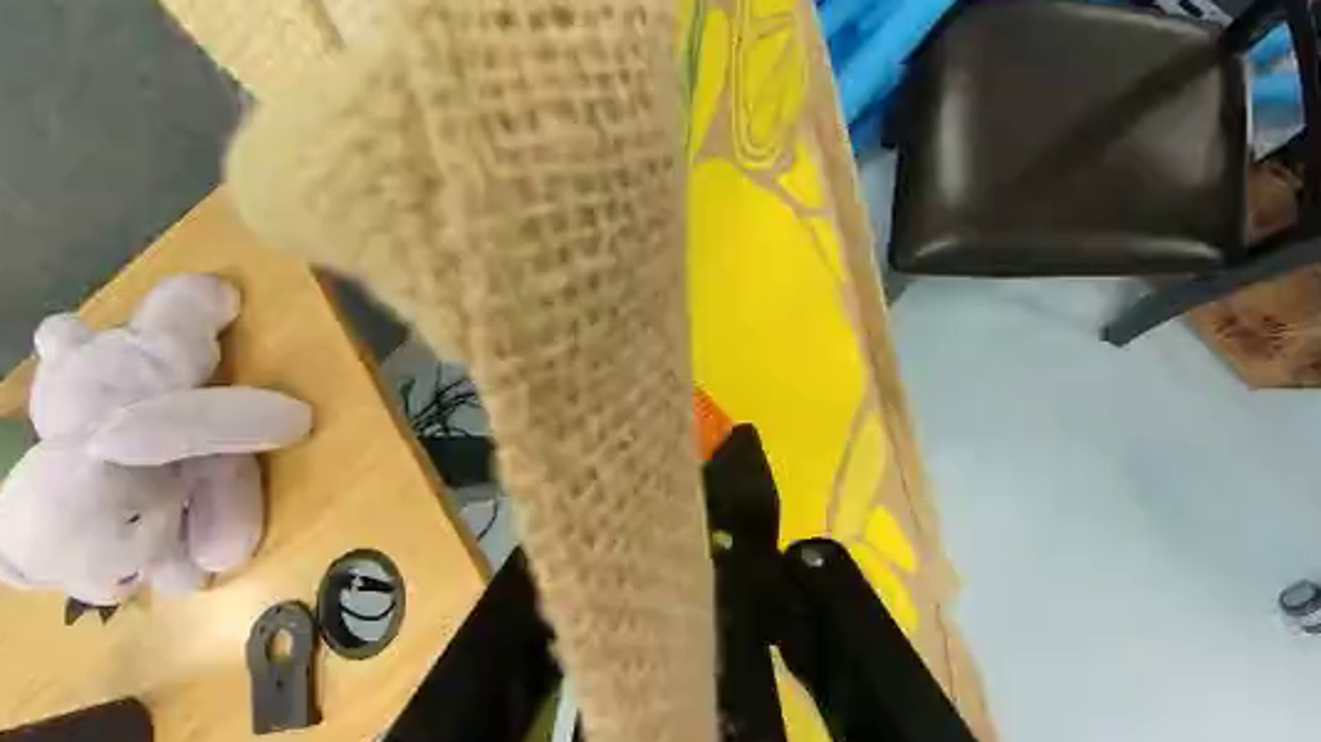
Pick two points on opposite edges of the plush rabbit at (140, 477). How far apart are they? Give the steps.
Actual span ≈ 30.9 cm
Edge pixels: (98, 603), (208, 275)
Span in the image = √((208 - 98)² + (603 - 275)²) = 346 px
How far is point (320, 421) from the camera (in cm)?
59.3
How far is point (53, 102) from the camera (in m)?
0.576
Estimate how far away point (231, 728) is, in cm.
54.6
